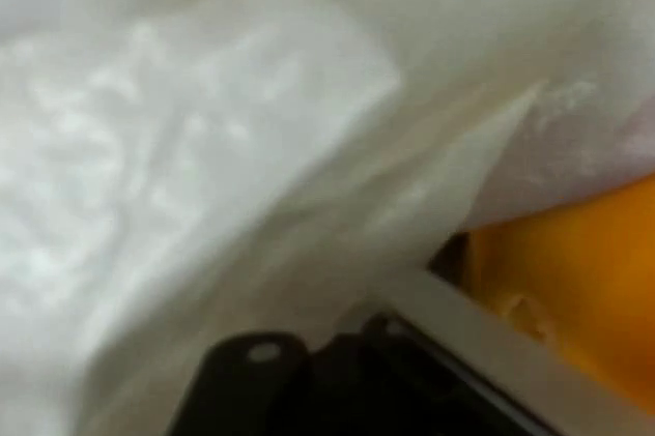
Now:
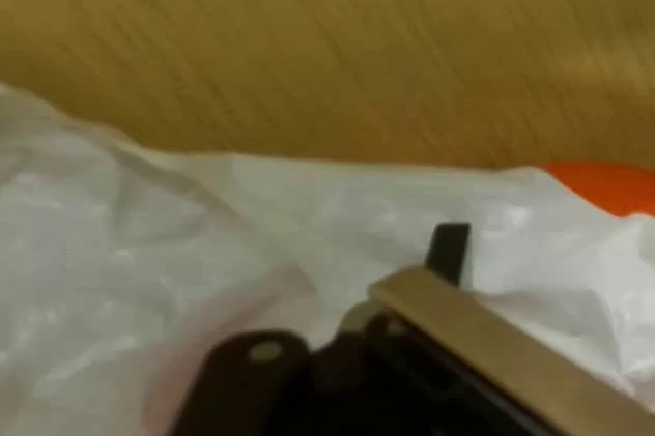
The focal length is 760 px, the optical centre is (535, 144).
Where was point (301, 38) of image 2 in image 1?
out of view
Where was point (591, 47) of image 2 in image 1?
out of view
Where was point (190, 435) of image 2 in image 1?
on the gripper
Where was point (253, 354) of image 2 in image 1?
on the gripper
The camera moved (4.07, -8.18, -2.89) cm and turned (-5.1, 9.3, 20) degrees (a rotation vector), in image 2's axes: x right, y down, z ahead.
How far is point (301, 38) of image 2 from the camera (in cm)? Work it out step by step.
In image 1: out of view, so can't triangulate
Estimated depth ≈ 17.4 cm
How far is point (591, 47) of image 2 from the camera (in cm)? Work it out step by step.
In image 1: out of view, so can't triangulate
Estimated depth ≈ 19.3 cm
